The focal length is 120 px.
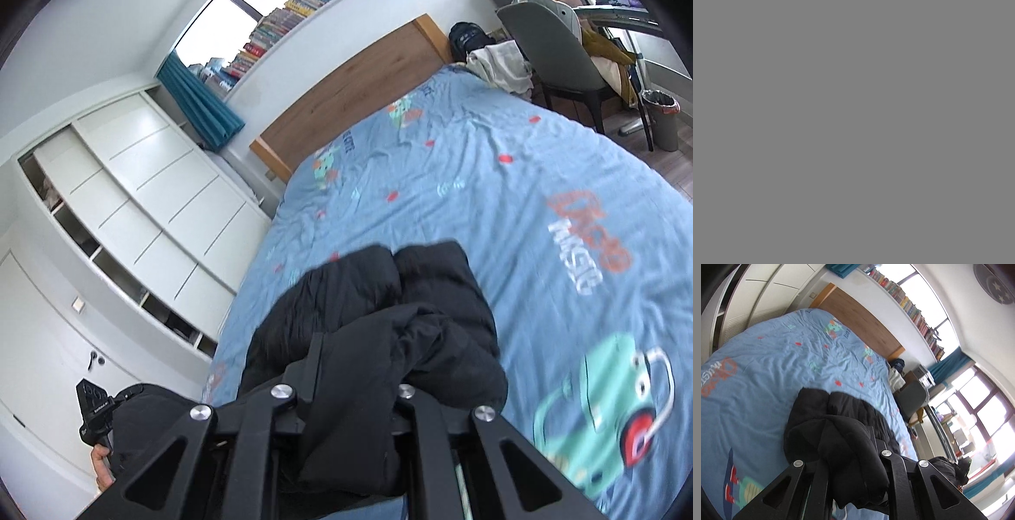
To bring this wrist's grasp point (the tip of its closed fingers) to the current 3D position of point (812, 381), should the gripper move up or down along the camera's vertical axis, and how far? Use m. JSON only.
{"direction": "up", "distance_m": 0.113}

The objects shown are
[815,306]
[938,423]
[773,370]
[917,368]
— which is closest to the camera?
[773,370]

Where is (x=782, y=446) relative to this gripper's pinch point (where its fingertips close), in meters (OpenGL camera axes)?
(-0.217, -0.098, -0.135)

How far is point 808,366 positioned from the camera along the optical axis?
1.833 feet

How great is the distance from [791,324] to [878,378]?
1.07 metres

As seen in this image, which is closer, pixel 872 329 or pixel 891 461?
pixel 891 461

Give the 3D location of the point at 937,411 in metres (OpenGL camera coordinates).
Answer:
(1.396, -0.241, -1.867)

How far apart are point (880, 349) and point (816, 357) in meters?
1.37

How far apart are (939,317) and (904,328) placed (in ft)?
3.10

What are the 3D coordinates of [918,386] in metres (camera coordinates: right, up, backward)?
(0.816, 0.167, -1.563)

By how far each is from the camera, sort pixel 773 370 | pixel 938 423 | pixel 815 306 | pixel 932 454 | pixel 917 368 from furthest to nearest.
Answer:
pixel 917 368, pixel 932 454, pixel 938 423, pixel 815 306, pixel 773 370

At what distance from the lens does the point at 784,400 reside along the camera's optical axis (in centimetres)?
36.1

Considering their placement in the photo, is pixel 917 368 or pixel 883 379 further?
pixel 917 368

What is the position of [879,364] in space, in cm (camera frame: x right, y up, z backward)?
(25.9, 44.8, -157.5)

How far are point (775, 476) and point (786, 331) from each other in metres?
0.80

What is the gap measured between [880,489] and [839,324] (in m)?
1.64

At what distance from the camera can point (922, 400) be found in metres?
1.49

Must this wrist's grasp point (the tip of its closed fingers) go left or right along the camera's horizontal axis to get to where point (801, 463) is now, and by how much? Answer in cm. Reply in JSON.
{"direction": "left", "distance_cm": 4.1}

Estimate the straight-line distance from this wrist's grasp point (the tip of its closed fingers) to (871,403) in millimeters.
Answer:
704

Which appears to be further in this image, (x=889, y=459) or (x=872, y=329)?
(x=872, y=329)

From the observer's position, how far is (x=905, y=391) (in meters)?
1.73

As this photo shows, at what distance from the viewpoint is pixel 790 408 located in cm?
36.4

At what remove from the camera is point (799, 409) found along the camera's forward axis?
323mm

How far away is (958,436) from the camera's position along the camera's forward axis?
1426 millimetres

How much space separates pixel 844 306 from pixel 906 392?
154.9 cm

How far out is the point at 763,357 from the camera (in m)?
0.36

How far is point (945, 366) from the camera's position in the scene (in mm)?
2023
